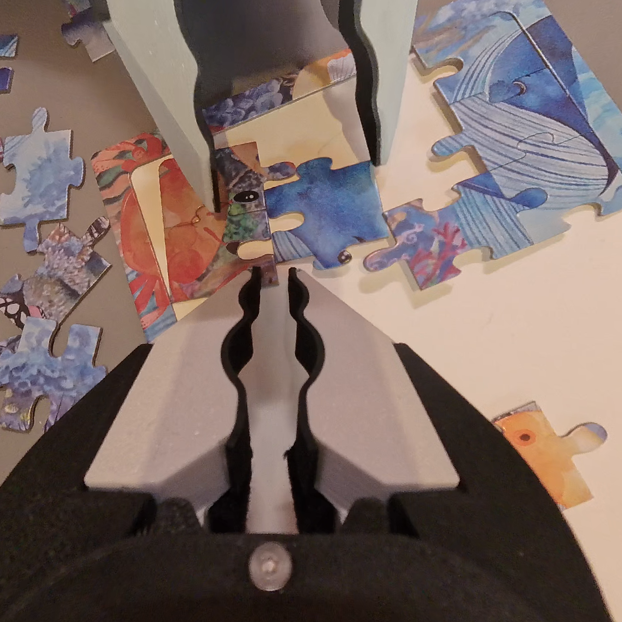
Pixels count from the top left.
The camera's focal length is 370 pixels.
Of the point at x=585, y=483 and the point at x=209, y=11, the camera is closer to the point at x=585, y=483.
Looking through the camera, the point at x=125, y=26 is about 3.9 inches away.
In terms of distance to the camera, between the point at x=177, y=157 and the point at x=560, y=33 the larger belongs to the point at x=560, y=33.
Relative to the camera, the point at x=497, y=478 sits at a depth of 2.7 inches.
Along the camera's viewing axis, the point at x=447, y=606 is 1.9 inches out.
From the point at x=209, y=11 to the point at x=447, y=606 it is 9.5 inches.
